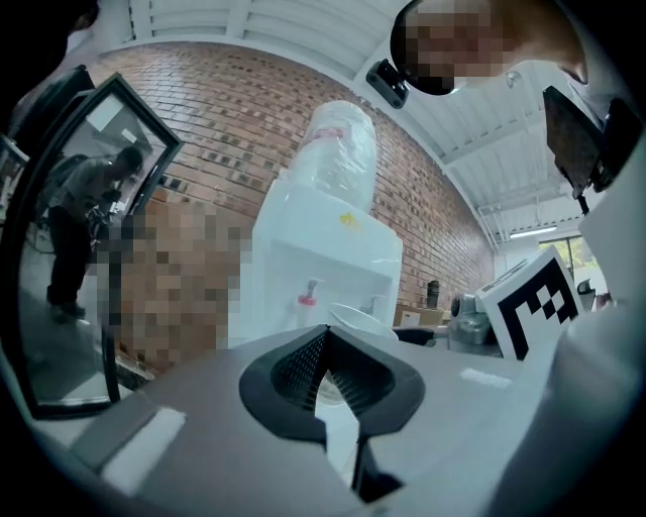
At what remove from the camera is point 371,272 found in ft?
0.86

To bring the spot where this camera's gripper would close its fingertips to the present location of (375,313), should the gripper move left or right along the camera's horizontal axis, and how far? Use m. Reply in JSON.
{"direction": "right", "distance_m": 0.080}

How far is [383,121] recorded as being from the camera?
3.453 ft

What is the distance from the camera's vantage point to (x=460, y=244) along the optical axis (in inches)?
57.56

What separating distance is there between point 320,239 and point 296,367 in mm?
173

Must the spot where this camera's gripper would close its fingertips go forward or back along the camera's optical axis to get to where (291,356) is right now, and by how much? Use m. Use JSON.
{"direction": "back", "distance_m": 0.041}

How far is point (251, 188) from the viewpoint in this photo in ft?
1.84

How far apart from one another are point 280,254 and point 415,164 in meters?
1.58

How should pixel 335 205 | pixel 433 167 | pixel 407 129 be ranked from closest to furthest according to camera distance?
pixel 335 205 → pixel 407 129 → pixel 433 167

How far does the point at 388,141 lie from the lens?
40.35 inches

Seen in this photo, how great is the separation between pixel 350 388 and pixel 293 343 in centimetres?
4.7

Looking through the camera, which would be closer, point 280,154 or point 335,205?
point 335,205

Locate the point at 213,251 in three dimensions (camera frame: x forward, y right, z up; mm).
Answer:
(480, -403, 16)

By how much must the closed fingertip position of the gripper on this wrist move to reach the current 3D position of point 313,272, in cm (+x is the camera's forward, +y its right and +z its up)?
(11.7, -2.5, 3.0)

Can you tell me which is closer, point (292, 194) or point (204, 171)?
point (292, 194)

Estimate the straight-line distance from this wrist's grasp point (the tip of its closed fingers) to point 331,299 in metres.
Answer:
0.14

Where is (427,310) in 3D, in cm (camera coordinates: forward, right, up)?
(55.8, 43.7, -23.1)

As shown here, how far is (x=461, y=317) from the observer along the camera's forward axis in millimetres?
101

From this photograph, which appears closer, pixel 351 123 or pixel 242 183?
pixel 351 123

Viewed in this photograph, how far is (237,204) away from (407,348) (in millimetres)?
656

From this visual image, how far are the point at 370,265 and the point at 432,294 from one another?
88.7 centimetres

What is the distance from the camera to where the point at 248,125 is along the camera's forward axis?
1.849 feet

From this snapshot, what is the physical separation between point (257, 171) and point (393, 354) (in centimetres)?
73.6

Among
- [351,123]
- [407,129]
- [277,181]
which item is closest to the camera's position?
[277,181]

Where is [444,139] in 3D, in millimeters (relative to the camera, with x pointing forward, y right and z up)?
(1433, 1622, 1583)

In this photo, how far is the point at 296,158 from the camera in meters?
0.33

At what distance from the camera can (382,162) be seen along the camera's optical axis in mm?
942
